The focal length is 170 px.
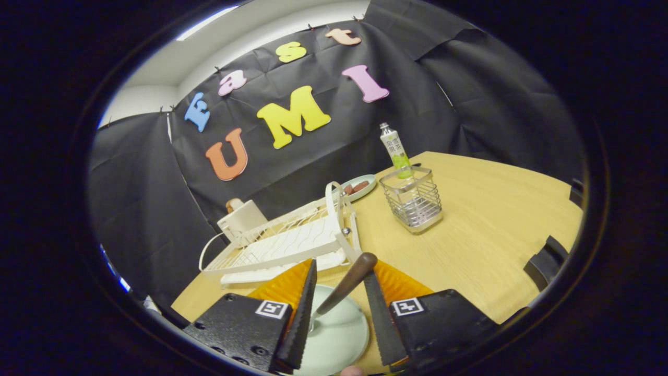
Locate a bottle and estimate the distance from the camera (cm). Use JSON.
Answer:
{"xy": [395, 149], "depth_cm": 51.8}

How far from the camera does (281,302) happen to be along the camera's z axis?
0.238ft

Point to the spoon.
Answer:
(344, 284)

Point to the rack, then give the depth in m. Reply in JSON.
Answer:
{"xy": [282, 243], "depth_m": 0.461}

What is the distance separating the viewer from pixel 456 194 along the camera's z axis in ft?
1.003

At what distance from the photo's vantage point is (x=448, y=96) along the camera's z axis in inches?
26.44

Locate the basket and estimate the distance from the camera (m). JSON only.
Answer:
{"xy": [413, 201], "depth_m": 0.256}

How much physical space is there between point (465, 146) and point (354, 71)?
83.7 cm

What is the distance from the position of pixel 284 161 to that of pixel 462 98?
1081mm

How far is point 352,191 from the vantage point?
65.2 centimetres

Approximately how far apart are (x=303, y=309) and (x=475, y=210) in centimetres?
30.7

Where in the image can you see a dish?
(359, 187)

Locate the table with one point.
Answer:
(485,235)

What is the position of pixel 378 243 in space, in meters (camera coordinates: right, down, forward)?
(0.074, 0.109, 0.293)

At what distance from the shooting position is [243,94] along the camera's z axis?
2.468 ft

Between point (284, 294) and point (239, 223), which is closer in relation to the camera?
point (284, 294)

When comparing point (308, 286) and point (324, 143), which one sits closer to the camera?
point (308, 286)

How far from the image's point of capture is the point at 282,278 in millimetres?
100

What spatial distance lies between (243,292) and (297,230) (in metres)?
0.288

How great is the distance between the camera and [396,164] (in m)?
0.549

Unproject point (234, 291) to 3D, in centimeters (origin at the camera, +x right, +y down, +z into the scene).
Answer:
(-27.6, 30.3, 29.7)

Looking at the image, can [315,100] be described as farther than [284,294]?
Yes

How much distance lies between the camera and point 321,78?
741mm
